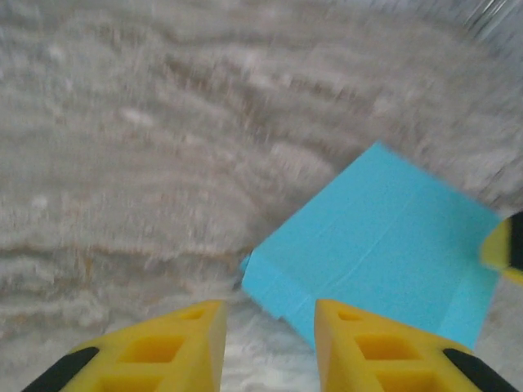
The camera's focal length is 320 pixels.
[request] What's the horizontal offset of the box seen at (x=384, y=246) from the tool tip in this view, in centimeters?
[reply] 9.0 centimeters right
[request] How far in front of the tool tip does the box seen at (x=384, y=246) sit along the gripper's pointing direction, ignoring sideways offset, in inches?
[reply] roughly 5.6 inches
